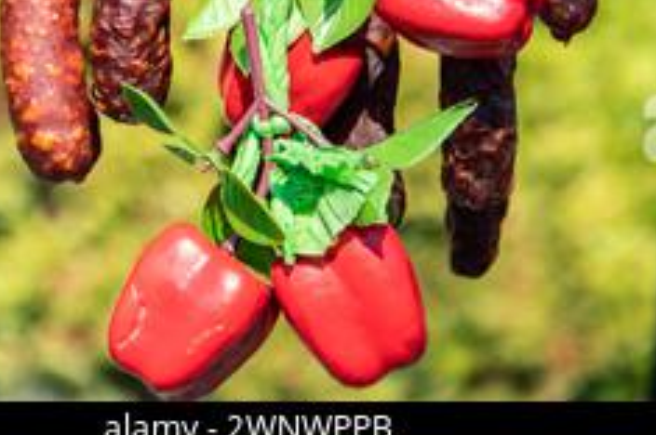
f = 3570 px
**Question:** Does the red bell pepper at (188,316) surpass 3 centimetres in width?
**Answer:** yep

